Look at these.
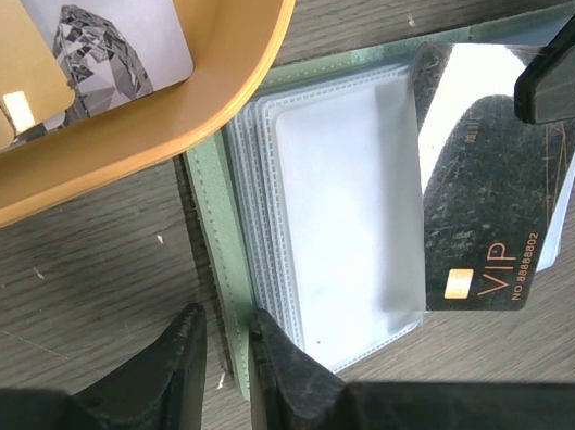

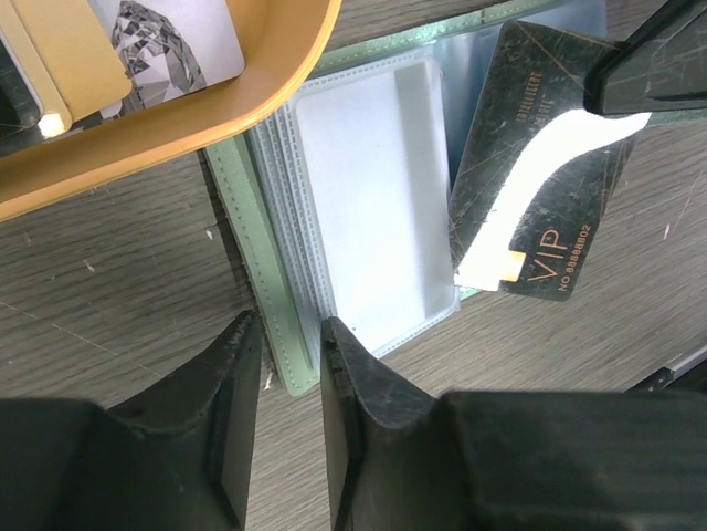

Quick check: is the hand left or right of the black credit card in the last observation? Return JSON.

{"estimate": "left"}

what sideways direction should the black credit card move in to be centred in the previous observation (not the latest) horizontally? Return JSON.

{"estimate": "left"}

